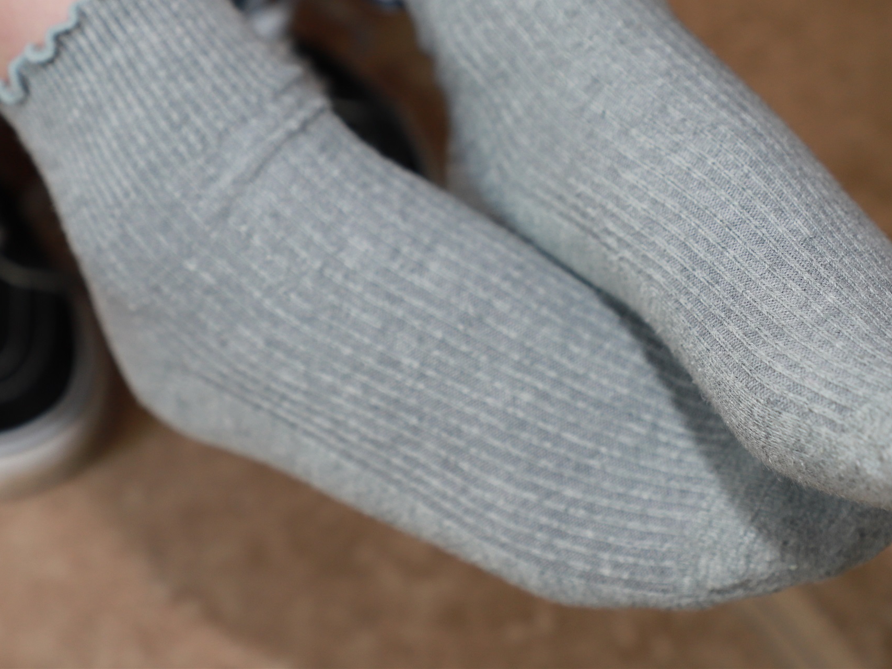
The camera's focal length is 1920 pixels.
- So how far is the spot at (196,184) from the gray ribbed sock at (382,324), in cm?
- about 6.8 cm
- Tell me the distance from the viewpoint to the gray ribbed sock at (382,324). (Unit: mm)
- about 563 mm
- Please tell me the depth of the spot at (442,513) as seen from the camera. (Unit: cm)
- about 56.9 cm
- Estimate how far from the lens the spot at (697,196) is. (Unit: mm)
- about 534 mm
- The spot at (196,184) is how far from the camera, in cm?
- about 56.2 cm
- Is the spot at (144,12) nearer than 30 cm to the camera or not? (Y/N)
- N
